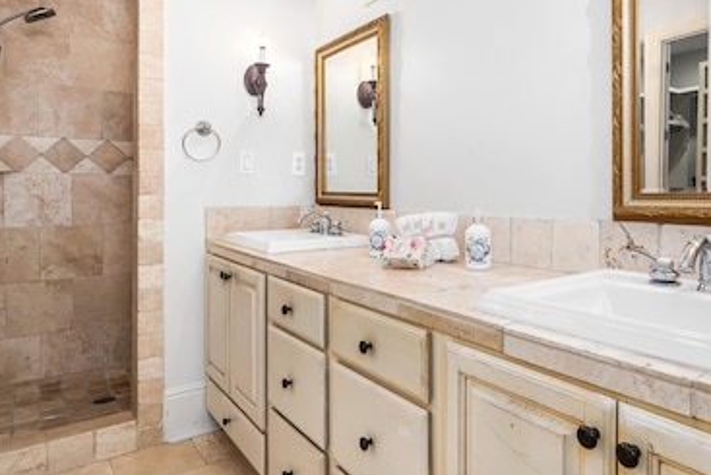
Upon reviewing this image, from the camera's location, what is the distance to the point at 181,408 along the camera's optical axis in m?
2.49

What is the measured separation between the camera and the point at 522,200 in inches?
61.0

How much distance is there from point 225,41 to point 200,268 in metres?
1.07

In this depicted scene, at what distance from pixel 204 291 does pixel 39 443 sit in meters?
0.81

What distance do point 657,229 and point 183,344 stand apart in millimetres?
2047

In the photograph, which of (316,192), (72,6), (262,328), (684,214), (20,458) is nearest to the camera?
(684,214)

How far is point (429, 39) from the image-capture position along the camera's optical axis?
1903 mm

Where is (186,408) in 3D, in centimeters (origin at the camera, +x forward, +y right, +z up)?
(250, -72, -75)

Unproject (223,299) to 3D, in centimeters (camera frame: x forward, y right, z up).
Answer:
(220, -51, -24)

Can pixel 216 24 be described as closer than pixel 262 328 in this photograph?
No

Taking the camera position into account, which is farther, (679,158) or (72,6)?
(72,6)

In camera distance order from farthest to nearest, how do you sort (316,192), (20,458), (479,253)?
(316,192), (20,458), (479,253)

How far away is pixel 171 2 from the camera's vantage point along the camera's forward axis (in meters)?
2.33

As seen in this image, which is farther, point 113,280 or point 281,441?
point 113,280

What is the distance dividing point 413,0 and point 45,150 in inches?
95.1

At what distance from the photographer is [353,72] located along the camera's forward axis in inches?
92.2

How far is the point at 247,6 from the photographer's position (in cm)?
250

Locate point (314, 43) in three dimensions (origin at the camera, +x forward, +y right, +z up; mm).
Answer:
(2669, -197, 1035)

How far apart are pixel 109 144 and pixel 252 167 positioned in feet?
4.38

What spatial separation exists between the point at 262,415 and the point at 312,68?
1695mm

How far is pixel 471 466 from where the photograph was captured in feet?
3.15

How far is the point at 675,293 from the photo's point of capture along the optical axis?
3.29ft

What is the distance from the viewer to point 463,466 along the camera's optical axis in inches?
38.6
